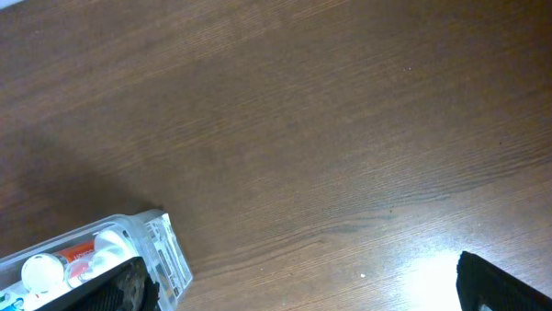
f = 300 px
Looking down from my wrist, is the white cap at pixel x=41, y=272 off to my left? Yes.
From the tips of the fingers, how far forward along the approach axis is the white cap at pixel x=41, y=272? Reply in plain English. That'd be 11.6 centimeters.
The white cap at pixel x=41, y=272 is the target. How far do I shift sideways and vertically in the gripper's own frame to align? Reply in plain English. Shift 21.2 centimeters left and 11.6 centimeters down.
